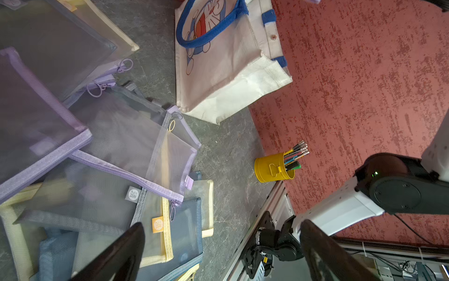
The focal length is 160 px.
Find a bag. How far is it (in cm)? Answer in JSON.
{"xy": [231, 62], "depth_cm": 29.8}
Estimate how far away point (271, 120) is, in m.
0.710
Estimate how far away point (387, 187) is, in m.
0.238
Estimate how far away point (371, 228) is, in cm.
59.7
